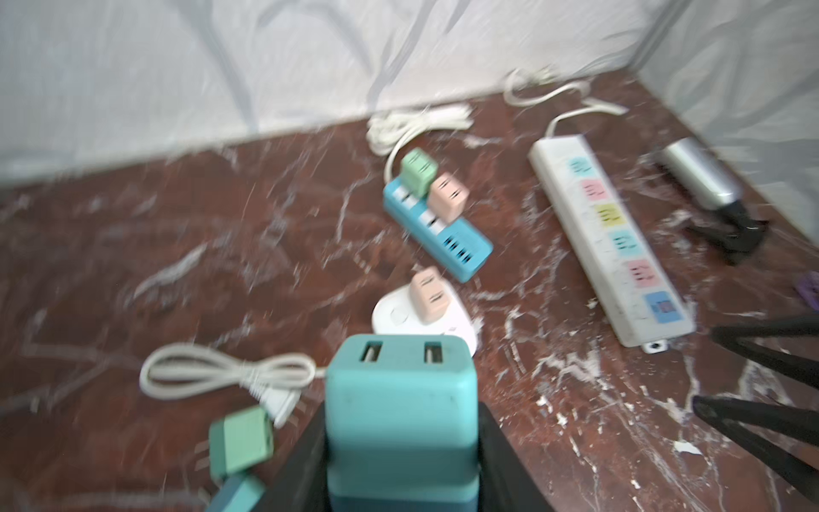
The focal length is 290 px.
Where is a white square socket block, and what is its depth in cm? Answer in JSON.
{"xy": [646, 312], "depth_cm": 33.8}
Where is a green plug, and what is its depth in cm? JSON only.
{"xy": [419, 167], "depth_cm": 35.0}
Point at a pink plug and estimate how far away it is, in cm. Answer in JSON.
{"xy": [448, 190], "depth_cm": 33.7}
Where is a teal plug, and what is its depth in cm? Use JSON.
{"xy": [402, 382], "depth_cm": 7.2}
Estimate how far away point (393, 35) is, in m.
0.446
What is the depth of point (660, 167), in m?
0.495
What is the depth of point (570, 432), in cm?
30.3
